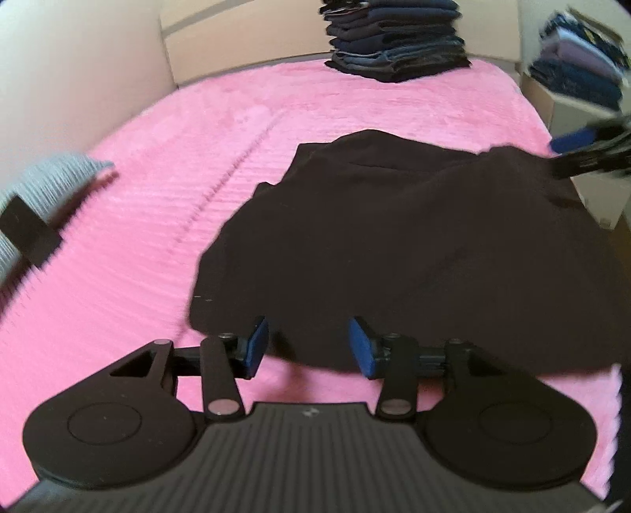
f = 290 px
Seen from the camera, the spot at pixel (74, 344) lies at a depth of 0.22 metres.
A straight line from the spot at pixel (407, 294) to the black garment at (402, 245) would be 0.04 metres long.
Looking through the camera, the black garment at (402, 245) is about 0.21 metres away.
